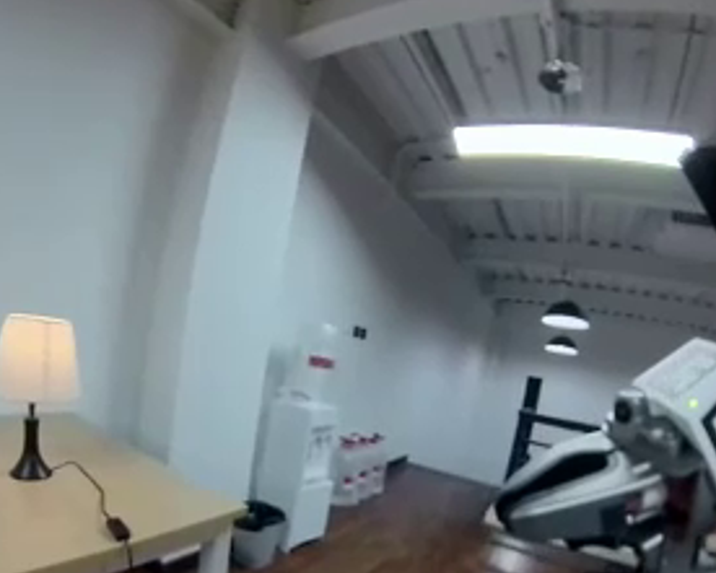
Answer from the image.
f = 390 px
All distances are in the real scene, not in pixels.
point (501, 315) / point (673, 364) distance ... 5.80 metres
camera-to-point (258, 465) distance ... 1.96 metres
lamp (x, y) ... (29, 369)
